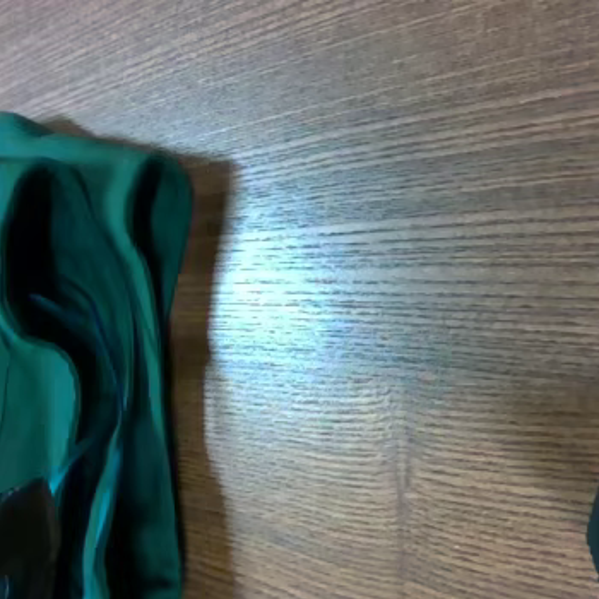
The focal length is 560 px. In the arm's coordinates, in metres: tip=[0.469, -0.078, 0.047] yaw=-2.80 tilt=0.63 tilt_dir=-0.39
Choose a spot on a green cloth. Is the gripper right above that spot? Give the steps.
Green cloth: pixel (12, 223)
Spot straight below the gripper: (443, 435)
Error right in the image ≈ -0.133 m
Error up in the image ≈ 0.060 m
Image right, in the arm's axes = (cos(yaw), sin(yaw)) = (cos(-2.80), sin(-2.80)) = (-0.942, -0.335)
Image up, in the arm's axes = (-sin(yaw), cos(yaw)) = (0.335, -0.942)
Move = error right * image right + error up * image up = -0.133 * (-0.942, -0.335) + 0.060 * (0.335, -0.942) = (0.145, -0.012) m
New position = tip + move = (0.469, -0.078) + (0.145, -0.012) = (0.614, -0.090) m
Distance to move = sqrt(0.145^2 + (-0.012)^2) = 0.145 m
Lined up (within 0.02 m)? 0.145 >= 0.02, so no
